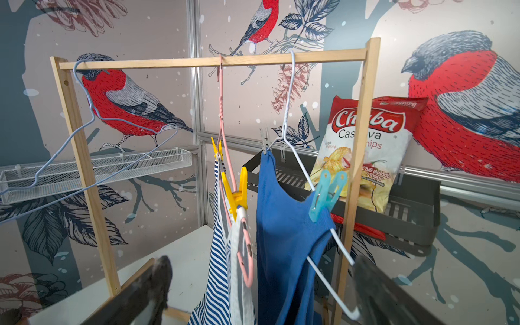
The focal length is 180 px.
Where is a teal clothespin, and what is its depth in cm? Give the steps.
Position in the image: (327, 193)
Opposite edges: (315, 191), (337, 199)
Apparent size = sqrt((337 - 315)^2 + (199 - 191)^2) = 23 px
Physical size ≈ 2.2 cm
Distance = focal length * physical size / apparent size = 180 * 2.2 / 23 = 17.2 cm
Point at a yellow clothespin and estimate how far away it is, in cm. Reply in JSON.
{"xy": [237, 199], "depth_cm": 17.9}
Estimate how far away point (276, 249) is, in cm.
27.1
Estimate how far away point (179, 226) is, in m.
0.858
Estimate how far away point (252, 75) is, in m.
0.633
